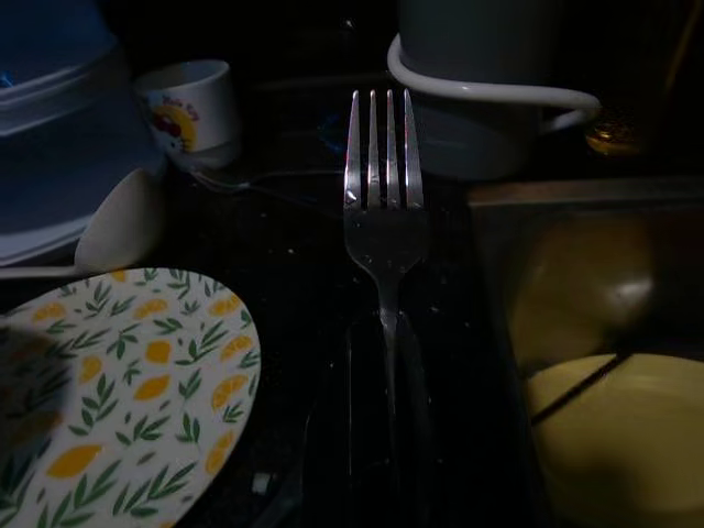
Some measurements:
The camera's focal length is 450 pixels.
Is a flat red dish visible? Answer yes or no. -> No
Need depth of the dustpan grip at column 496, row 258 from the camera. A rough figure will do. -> Not in frame
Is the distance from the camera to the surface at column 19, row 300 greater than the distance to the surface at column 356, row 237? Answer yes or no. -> Yes
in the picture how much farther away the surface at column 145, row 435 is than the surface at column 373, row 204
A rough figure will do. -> 88 mm
